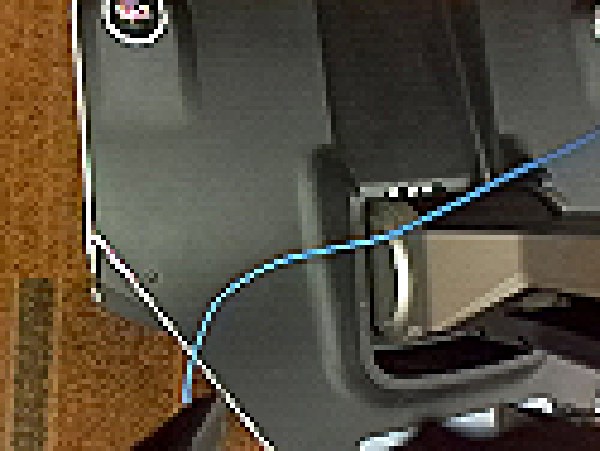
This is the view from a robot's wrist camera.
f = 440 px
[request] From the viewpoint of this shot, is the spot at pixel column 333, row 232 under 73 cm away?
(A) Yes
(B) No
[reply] (A)
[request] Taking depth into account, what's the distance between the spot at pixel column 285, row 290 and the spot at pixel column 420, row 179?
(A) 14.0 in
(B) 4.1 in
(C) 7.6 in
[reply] (C)
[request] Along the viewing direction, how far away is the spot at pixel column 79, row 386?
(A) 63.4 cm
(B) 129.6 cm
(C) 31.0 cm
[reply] (A)
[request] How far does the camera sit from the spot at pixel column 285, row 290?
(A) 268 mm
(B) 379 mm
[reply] (B)
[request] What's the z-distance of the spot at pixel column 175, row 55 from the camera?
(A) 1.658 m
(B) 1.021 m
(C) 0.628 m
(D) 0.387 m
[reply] (D)
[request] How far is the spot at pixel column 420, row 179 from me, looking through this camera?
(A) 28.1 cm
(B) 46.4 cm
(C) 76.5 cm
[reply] (B)
